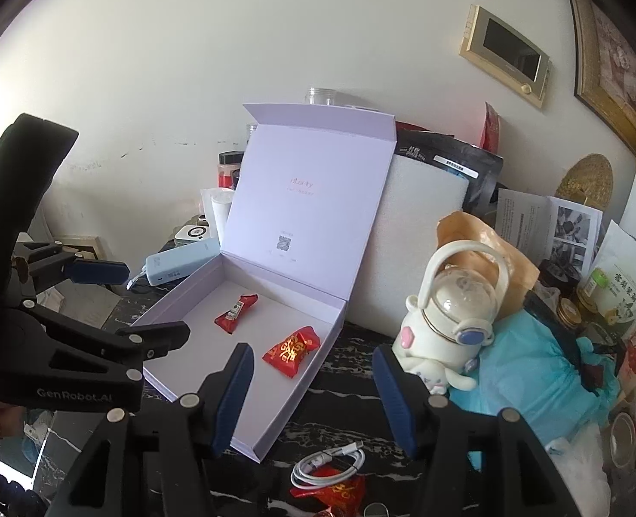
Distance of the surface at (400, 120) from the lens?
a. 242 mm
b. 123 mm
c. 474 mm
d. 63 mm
c.
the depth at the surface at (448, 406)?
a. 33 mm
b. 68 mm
b.
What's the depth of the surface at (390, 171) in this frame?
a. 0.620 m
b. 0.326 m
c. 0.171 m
b.
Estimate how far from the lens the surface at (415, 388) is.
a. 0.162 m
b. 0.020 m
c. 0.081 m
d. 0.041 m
c.
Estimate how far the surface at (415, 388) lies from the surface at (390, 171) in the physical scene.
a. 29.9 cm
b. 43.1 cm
a.
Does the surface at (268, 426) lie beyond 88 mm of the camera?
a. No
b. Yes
b.
